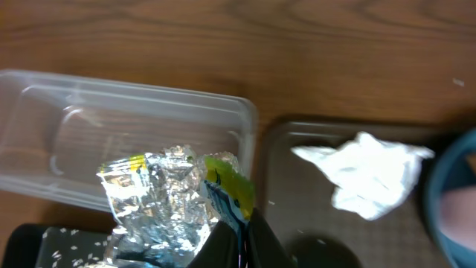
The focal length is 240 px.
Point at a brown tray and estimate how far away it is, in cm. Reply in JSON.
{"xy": [389, 242], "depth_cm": 28.6}
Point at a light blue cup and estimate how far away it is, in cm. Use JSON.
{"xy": [451, 176], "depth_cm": 29.2}
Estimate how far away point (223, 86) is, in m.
0.36
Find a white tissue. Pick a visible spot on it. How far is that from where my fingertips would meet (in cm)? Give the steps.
Where the fingertips would meet: at (237, 219), depth ≈ 9.5 cm
White tissue: at (372, 167), depth ≈ 29.0 cm
Forward = object depth − fingertip depth = 29.0 − 9.5 = 19.5 cm
Right of the fingertips ≈ 16.2 cm
Down from the fingertips ≈ 0.6 cm
Total distance = √(forward² + right² + down²) = √(19.5² + 16.2² + 0.6²) = 25.4 cm
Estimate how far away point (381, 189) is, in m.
0.28
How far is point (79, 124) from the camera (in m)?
0.37
